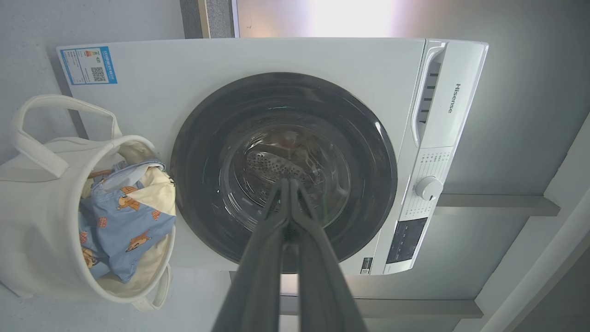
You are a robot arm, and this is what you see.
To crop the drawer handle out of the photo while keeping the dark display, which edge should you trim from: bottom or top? top
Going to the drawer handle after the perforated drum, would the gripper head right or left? right
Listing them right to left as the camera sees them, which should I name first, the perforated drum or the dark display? the dark display
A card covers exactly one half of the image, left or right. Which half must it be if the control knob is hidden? right
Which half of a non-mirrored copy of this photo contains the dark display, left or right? right
